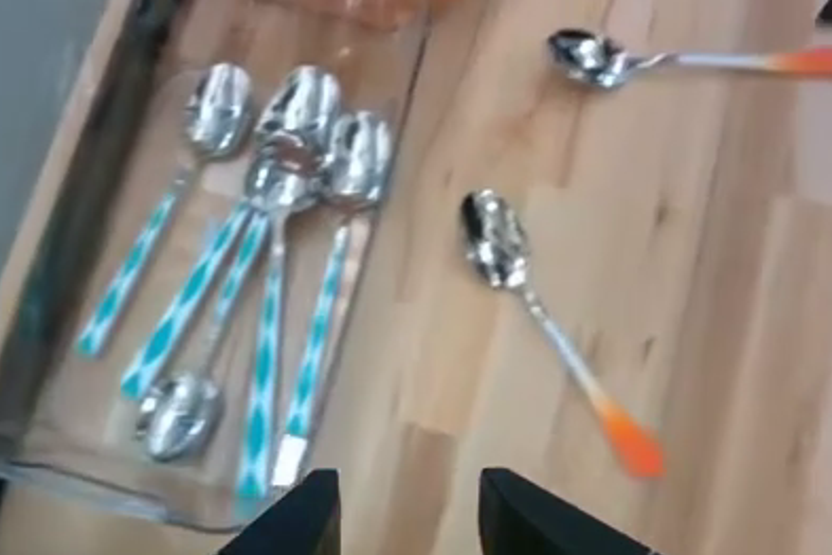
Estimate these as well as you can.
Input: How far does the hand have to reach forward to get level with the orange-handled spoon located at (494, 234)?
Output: 26.2 centimetres
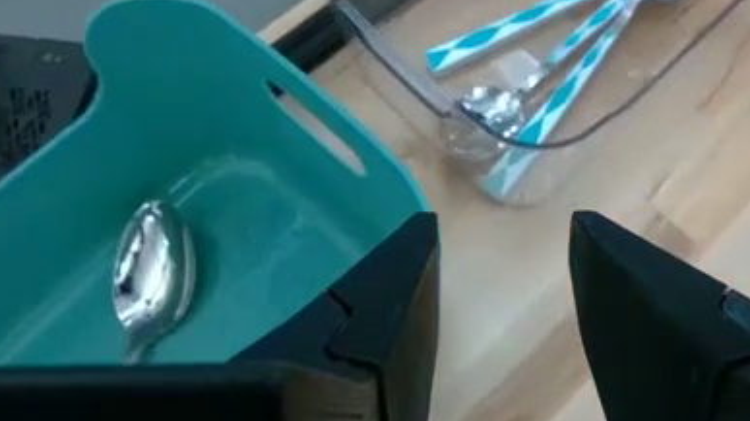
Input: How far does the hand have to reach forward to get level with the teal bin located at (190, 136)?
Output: 20.3 centimetres
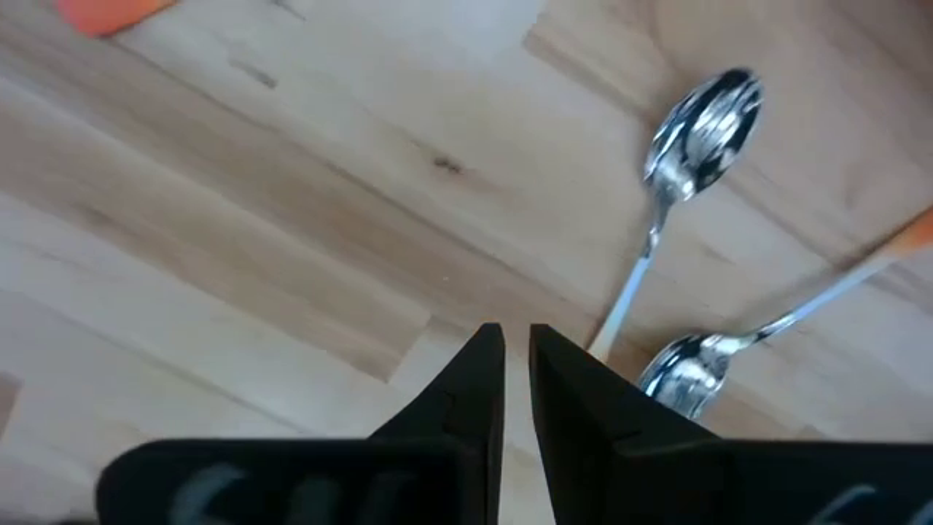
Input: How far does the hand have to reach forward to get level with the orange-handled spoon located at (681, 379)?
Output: 7.8 centimetres
